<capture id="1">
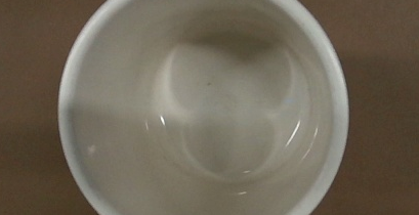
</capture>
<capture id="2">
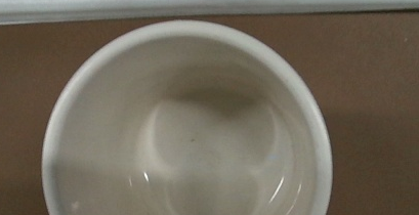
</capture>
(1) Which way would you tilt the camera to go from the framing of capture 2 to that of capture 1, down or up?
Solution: down
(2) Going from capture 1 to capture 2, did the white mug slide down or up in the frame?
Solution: down
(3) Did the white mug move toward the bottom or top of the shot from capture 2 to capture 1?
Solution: top
